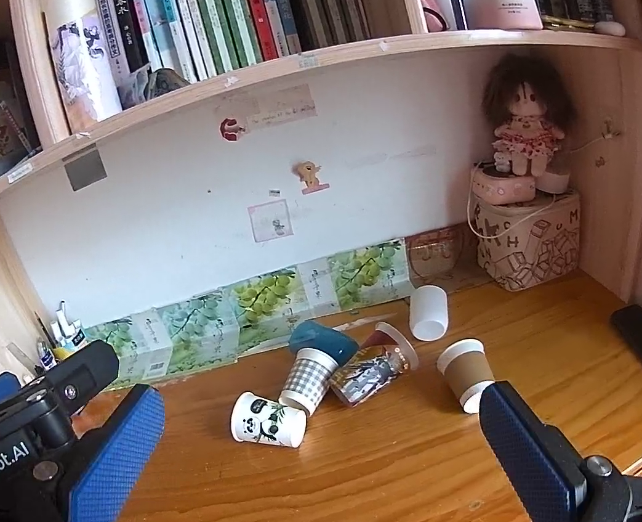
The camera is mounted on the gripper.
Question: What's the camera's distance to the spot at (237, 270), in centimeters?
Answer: Around 71.2 cm.

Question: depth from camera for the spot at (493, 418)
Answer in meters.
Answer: Approximately 0.096 m.

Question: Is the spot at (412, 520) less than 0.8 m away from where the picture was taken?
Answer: yes

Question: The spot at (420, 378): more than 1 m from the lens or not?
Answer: no

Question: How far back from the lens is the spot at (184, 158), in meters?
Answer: The camera is 0.611 m from the spot at (184, 158).

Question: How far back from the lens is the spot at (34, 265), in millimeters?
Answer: It's 635 mm away.

